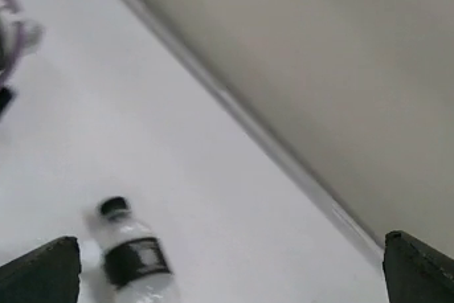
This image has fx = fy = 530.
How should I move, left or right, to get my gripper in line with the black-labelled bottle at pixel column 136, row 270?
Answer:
Going by the photo, left.
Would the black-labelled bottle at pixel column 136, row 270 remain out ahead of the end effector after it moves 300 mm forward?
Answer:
no
